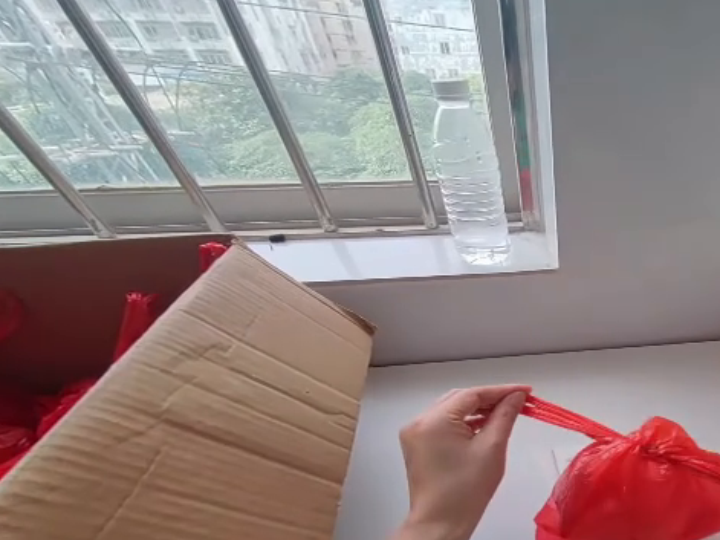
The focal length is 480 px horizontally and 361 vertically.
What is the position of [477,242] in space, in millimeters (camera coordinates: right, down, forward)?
(125, -49, 591)

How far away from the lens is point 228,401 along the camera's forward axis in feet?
1.176

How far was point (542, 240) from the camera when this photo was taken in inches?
24.73

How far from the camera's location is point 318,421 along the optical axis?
385mm

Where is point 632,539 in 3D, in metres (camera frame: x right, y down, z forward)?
(0.158, 0.232, 0.247)

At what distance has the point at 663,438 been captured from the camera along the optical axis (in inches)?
9.42

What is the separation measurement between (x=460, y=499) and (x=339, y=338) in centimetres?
26.1

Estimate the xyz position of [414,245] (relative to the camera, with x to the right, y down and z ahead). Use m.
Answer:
(0.070, -0.047, 0.735)

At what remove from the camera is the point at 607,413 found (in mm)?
992

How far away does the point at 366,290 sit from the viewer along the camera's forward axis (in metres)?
0.799

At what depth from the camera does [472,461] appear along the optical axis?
280 mm

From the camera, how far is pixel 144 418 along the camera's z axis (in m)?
0.310

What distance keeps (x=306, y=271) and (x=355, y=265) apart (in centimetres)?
6.9

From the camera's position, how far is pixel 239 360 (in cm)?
39.4
